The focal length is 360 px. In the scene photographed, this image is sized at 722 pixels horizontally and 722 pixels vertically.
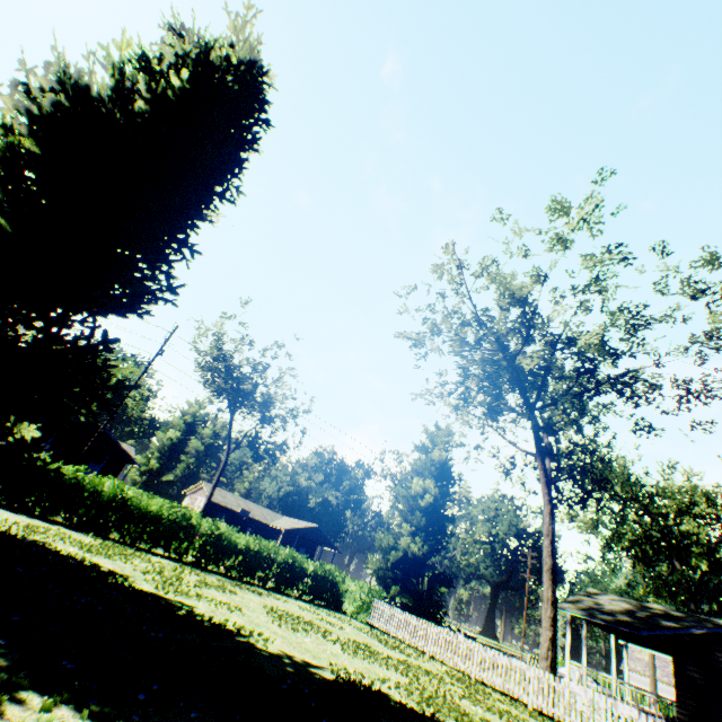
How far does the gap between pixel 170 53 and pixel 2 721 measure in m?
16.7

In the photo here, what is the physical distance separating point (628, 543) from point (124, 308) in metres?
51.2

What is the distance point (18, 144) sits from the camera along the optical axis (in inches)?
402

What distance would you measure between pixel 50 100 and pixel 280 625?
16520 mm

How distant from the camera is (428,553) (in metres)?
29.0

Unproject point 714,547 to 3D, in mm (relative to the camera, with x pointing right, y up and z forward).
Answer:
(32789, -17310, 33469)

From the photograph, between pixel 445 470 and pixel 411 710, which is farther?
pixel 445 470

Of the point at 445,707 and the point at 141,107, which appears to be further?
the point at 141,107

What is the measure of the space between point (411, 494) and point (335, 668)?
22346mm

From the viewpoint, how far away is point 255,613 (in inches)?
482

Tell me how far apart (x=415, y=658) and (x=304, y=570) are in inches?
344

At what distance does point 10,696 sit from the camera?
362 cm

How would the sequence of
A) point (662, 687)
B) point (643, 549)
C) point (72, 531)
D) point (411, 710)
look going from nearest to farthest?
point (411, 710) < point (72, 531) < point (643, 549) < point (662, 687)

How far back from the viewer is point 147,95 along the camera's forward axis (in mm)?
11141

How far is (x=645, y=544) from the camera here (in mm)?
38750

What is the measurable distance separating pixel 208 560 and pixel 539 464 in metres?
18.3

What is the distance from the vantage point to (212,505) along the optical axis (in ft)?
165

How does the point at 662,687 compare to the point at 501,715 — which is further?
the point at 662,687

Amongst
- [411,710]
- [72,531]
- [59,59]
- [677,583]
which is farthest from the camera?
[677,583]

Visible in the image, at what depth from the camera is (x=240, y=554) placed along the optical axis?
65.6 ft

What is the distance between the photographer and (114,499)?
16641 mm

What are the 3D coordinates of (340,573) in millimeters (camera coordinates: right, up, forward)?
(-1366, -13917, 23625)

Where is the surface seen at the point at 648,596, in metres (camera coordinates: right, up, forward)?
(29.97, -24.56, 37.69)
